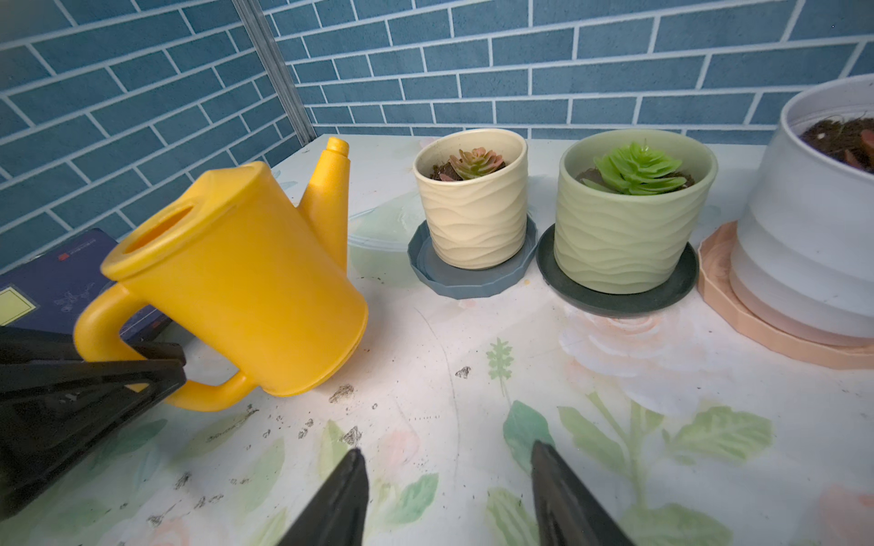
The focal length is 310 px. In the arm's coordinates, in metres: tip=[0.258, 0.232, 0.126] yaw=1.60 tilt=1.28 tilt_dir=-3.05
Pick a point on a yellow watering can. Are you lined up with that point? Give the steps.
Yellow watering can: pixel (246, 284)
Going straight down, the gripper lands at: (486, 540)
Gap right in the image ≈ -0.108 m
Gap up in the image ≈ 0.085 m
Image right, in the arm's axes = (cos(yaw), sin(yaw)) = (cos(1.60), sin(1.60)) = (-0.029, 1.000)
Image up, in the arm's axes = (-sin(yaw), cos(yaw)) = (-1.000, -0.029)
Move = gap right × image right + gap up × image up = -0.108 × (-0.029, 1.000) + 0.085 × (-1.000, -0.029) = (-0.082, -0.110) m
Goal = tip + move = (0.258, 0.232) + (-0.082, -0.110) = (0.176, 0.122) m
Distance to move = √((-0.082)² + (-0.110)²) = 0.137 m
Lined up (within 0.02 m)? 0.137 ≥ 0.02, so no
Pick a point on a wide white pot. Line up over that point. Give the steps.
Wide white pot: pixel (804, 227)
Going straight down, the gripper lands at: (486, 540)
Gap right in the image ≈ 0.198 m
Gap up in the image ≈ 0.113 m
Image right, in the arm's axes = (cos(yaw), sin(yaw)) = (cos(1.60), sin(1.60)) = (-0.029, 1.000)
Image up, in the arm's axes = (-sin(yaw), cos(yaw)) = (-1.000, -0.029)
Move = gap right × image right + gap up × image up = 0.198 × (-0.029, 1.000) + 0.113 × (-1.000, -0.029) = (-0.119, 0.195) m
Goal = tip + move = (0.258, 0.232) + (-0.119, 0.195) = (0.139, 0.427) m
Distance to move = √((-0.119)² + 0.195²) = 0.228 m
Lined up already (within 0.02 m)? 0.228 ≥ 0.02, so no
